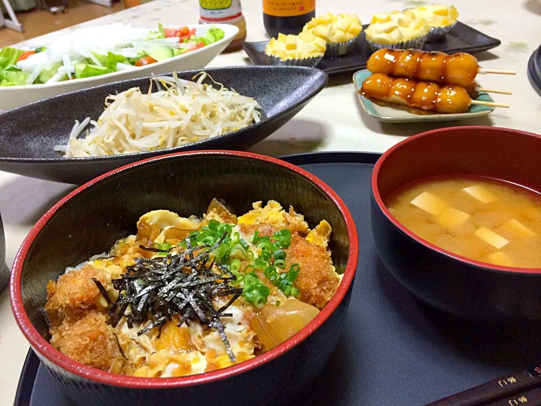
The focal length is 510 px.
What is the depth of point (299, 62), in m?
0.53
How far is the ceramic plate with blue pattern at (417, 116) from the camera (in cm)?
44.0
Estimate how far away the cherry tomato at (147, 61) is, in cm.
52.1
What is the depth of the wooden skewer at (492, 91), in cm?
43.7
